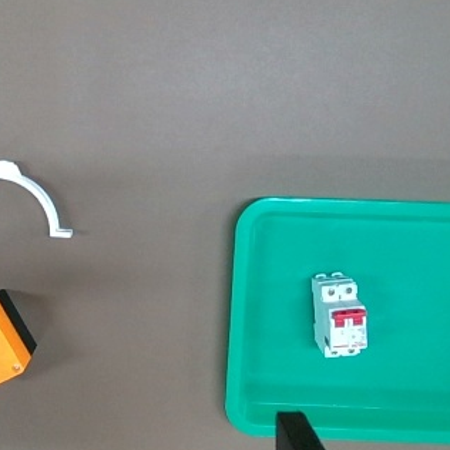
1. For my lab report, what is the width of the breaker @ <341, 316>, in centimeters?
I'd put it at 5.1 cm.
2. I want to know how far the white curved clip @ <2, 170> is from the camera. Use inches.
22.2 in, roughly.
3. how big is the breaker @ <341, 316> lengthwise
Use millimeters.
Roughly 85 mm at its longest.
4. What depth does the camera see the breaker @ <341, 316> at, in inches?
It's 21.0 in away.
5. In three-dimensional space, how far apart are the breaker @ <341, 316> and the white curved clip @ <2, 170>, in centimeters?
Around 36.8 cm, point to point.
